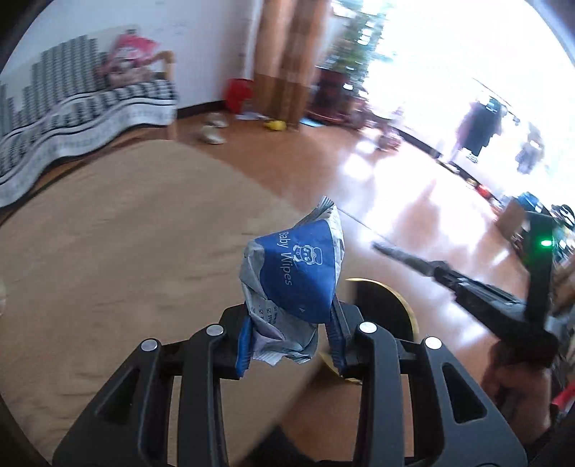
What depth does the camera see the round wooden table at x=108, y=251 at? 195mm
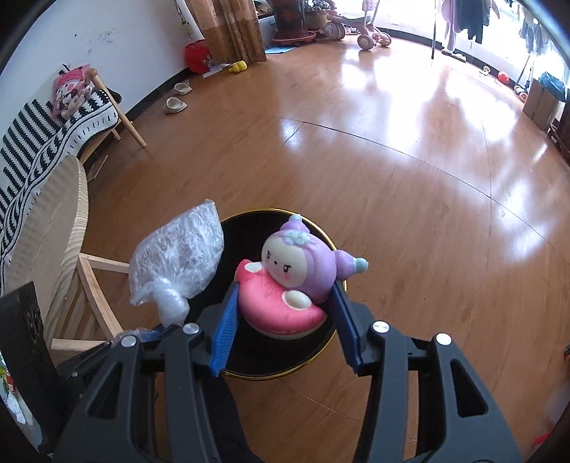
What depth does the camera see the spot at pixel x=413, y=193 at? 574mm
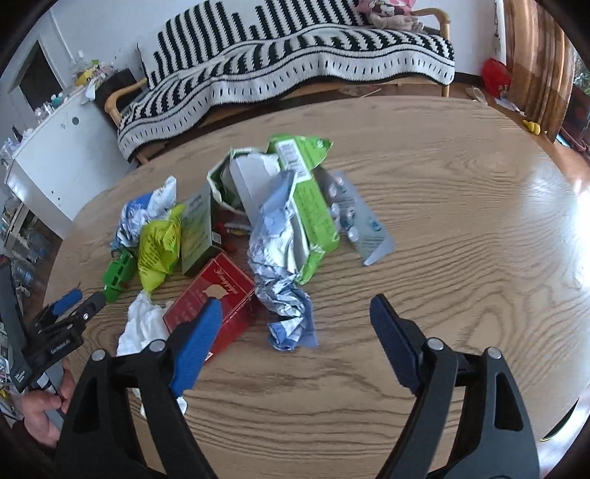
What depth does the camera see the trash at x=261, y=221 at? 147mm
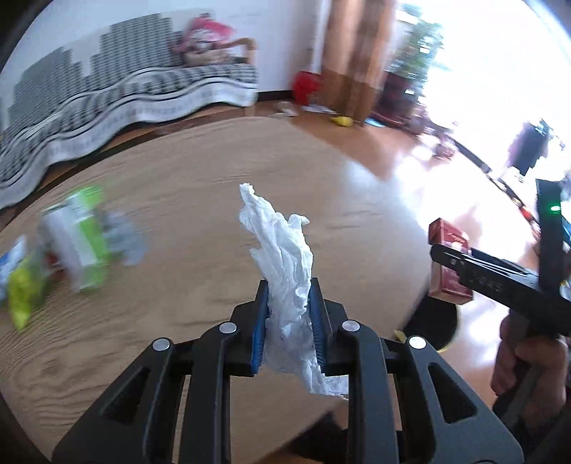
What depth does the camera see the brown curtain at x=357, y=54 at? 1329mm
